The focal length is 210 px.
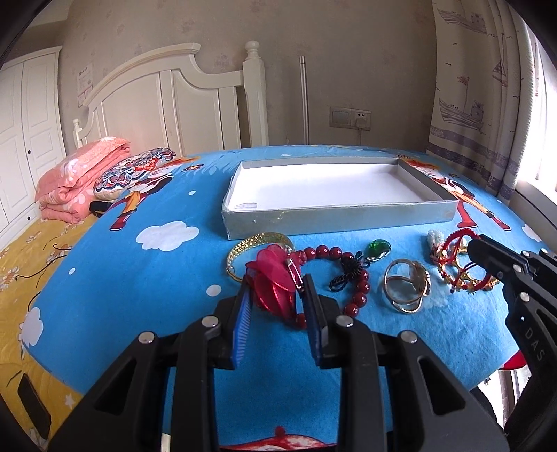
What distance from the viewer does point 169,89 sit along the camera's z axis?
0.778m

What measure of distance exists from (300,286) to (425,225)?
0.211 metres

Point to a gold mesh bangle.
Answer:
(259, 243)

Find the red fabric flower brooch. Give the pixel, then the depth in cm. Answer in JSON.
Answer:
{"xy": [274, 282], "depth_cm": 10.1}

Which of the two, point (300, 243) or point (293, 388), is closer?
point (293, 388)

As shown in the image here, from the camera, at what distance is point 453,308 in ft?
0.405

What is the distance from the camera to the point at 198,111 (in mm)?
829

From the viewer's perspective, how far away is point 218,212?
27.3 cm

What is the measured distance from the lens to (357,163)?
13.80 inches

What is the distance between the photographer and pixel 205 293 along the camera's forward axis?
0.534 feet

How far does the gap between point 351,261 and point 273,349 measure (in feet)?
0.299

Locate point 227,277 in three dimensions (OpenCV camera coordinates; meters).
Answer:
(-0.043, 0.042, 0.177)

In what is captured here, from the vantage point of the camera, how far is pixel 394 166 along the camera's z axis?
13.78 inches

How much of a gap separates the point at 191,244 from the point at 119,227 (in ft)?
0.503

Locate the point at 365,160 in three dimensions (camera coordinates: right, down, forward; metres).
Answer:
(0.157, -0.122, 0.349)

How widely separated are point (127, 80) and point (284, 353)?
1384 millimetres

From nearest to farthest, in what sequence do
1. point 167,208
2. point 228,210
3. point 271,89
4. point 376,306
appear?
point 376,306 → point 228,210 → point 167,208 → point 271,89

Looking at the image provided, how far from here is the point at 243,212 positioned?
20.0 cm

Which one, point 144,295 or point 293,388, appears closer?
point 293,388
